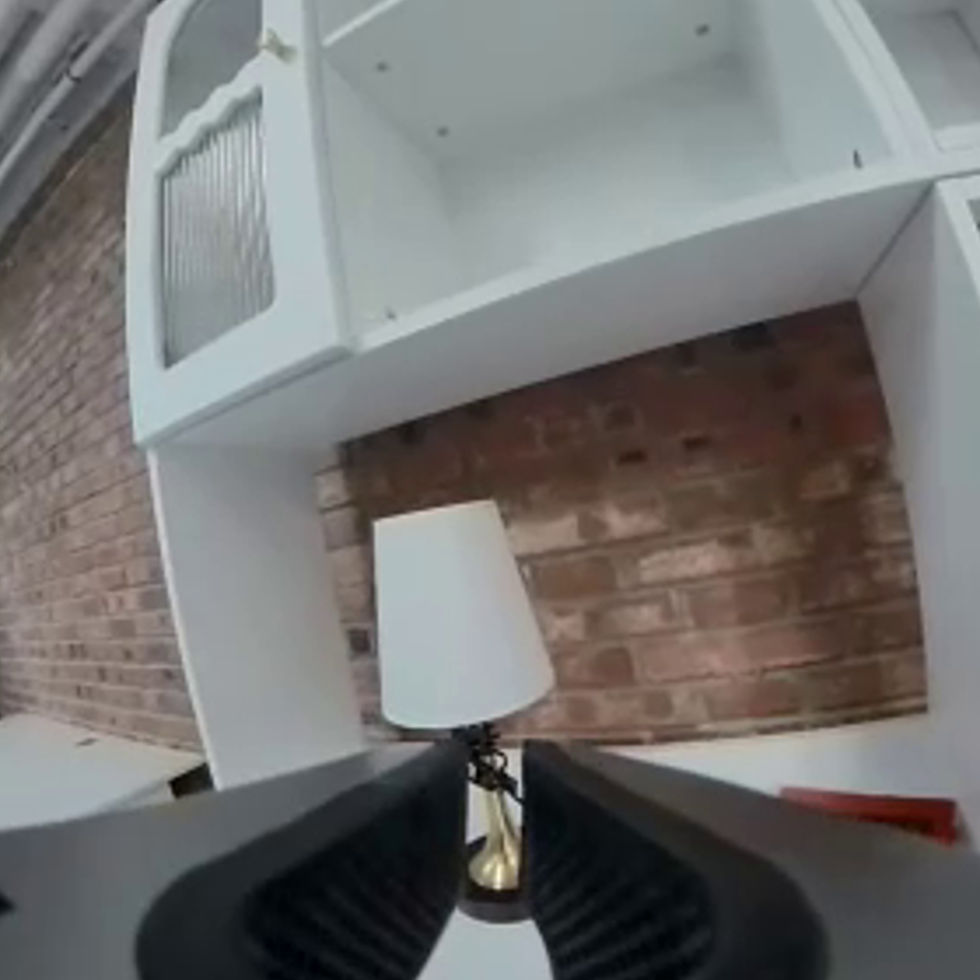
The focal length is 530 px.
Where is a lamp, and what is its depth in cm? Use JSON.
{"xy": [460, 638], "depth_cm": 40.8}
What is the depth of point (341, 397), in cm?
50.3
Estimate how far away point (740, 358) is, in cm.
56.1
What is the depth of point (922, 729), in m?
0.411
